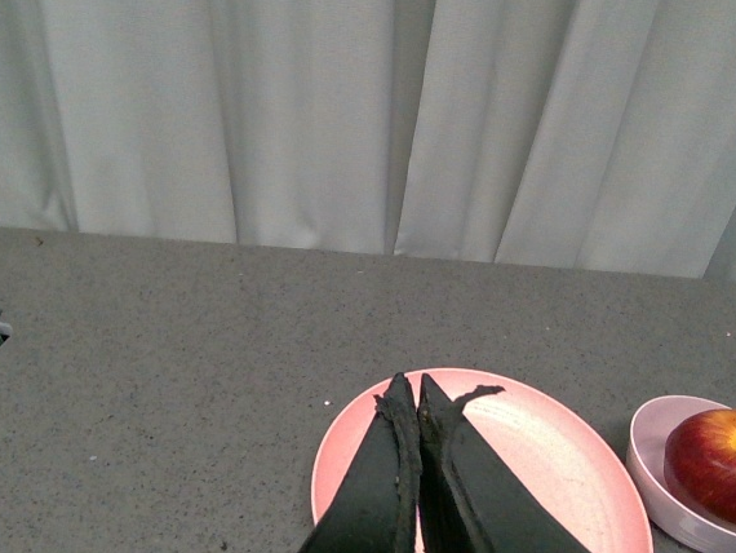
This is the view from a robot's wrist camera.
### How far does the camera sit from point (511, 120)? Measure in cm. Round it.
56

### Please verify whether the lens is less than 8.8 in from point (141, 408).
no

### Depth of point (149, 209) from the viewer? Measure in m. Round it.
0.63

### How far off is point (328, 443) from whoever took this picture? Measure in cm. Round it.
37

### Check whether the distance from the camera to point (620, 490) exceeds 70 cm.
no

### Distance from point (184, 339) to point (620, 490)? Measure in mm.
393

